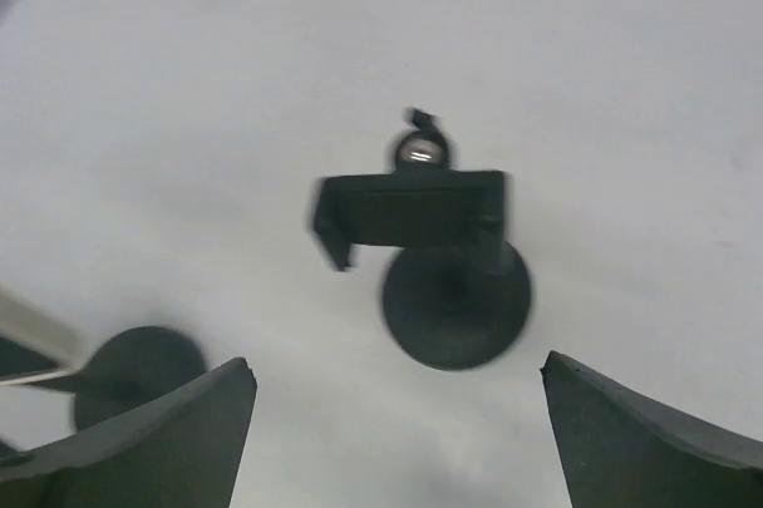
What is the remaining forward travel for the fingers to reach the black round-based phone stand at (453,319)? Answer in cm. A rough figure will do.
13 cm
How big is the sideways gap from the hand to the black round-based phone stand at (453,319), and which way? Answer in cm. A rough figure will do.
4 cm right
